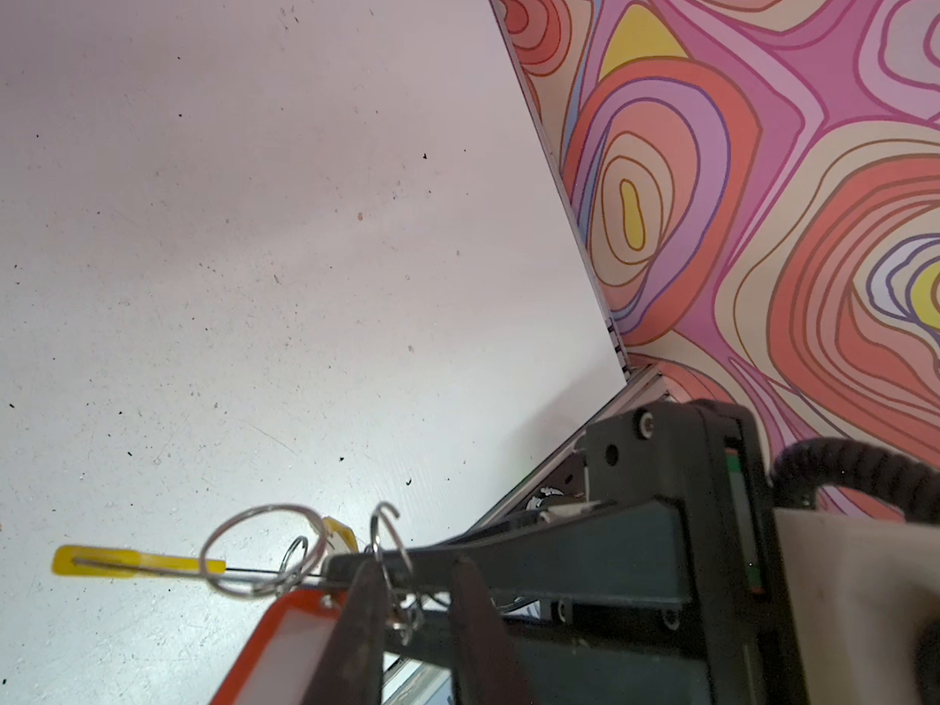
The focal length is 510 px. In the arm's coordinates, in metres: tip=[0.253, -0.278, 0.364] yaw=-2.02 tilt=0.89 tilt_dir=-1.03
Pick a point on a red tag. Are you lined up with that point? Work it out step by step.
Red tag: pixel (273, 678)
Going straight down, the gripper lands at: (140, 480)
Offset right in the image: about -0.020 m (measured parallel to the ground, though from here the point appears right of the landing spot)
Offset up in the image: about -0.013 m
Image right, in the arm's axes = (cos(yaw), sin(yaw)) = (cos(-2.02), sin(-2.02)) = (-0.434, -0.901)
Image up, in the arm's axes = (-sin(yaw), cos(yaw)) = (0.901, -0.434)
Move = offset right * image right + offset up * image up = -0.020 * (-0.434, -0.901) + (-0.013) * (0.901, -0.434) = (-0.003, 0.024) m
Goal = tip + move = (0.253, -0.278) + (-0.003, 0.024) = (0.250, -0.254) m
Distance to move = sqrt((-0.003)^2 + 0.024^2) = 0.024 m
Lined up (within 0.02 m)? 0.024 >= 0.02, so no
